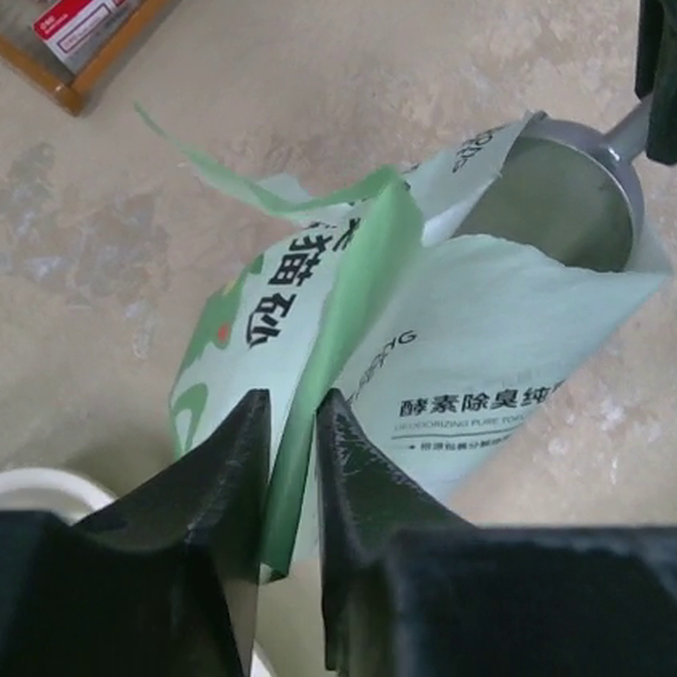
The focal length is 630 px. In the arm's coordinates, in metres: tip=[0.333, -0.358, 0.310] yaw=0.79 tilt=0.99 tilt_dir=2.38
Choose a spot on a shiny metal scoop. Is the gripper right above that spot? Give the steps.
Shiny metal scoop: at (565, 196)
Where the gripper would land: (294, 402)
Error right in the picture ≈ 0.096 m
Error up in the picture ≈ 0.075 m
Picture right, in the arm's axes = (cos(yaw), sin(yaw)) = (cos(0.79), sin(0.79)) = (0.704, 0.710)
Picture up, in the arm's axes = (-sin(yaw), cos(yaw)) = (-0.710, 0.704)
Move = error right · picture right + error up · picture up = 0.096 · (0.704, 0.710) + 0.075 · (-0.710, 0.704) = (0.014, 0.121) m
Target = tip + move = (0.333, -0.358) + (0.014, 0.121) = (0.347, -0.237) m
Length of the move = √(0.014² + 0.121²) = 0.122 m
Lined up (within 0.02 m)? 0.122 ≥ 0.02, so no
